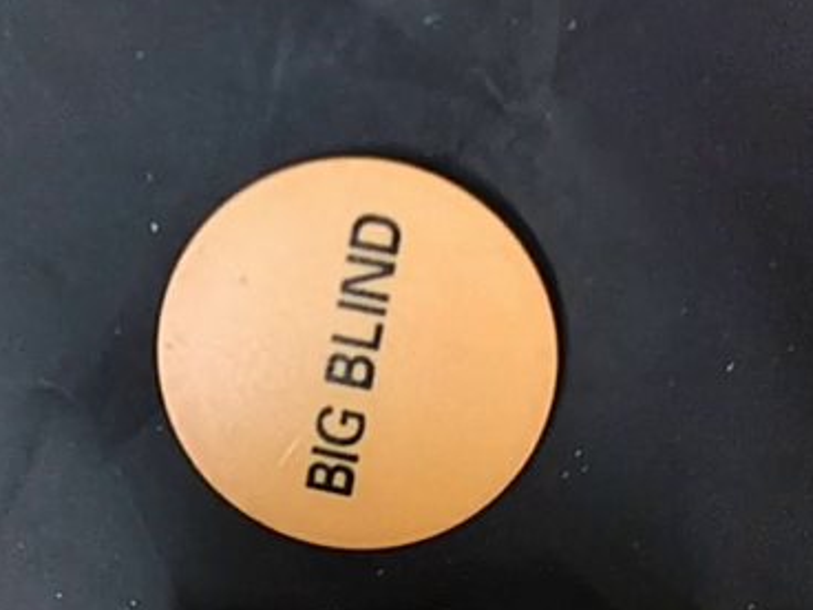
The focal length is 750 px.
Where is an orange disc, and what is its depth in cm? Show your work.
Position in the image: (359, 343)
Opposite edges: (180, 264), (535, 442)
Size in pixels = √((535 - 180)² + (442 - 264)²) = 397 px
Physical size ≈ 4.8 cm
Distance from the camera = focal length · physical size / size in pixels = 750 · 4.8 / 397 = 9.1 cm
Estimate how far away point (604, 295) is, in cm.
8.9
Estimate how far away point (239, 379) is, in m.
0.089
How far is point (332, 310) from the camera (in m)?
0.087
